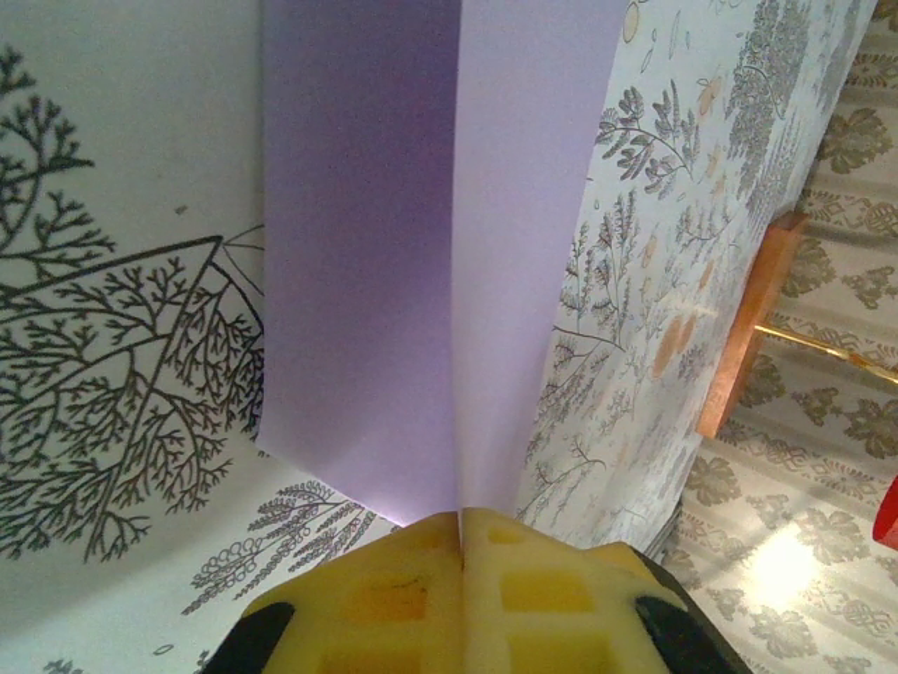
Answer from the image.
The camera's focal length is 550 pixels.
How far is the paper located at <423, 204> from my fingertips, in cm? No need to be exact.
6

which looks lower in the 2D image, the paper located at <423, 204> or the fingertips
the fingertips

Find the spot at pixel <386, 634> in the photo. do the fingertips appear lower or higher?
higher

